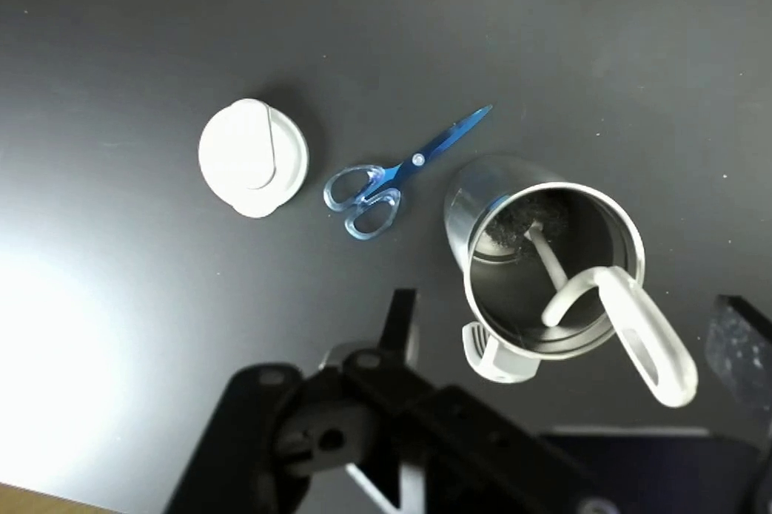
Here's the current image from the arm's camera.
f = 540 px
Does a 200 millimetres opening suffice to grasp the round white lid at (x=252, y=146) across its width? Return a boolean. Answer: True
